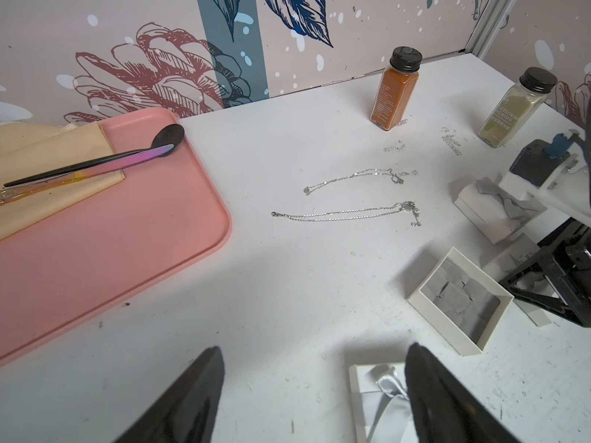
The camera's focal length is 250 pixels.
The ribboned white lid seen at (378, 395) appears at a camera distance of 0.191 metres.
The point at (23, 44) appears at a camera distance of 0.309 metres.
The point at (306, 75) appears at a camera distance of 0.486 metres.
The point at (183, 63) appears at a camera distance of 0.388 metres.
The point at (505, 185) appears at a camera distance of 0.241 metres.
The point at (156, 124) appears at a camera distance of 0.392 metres.
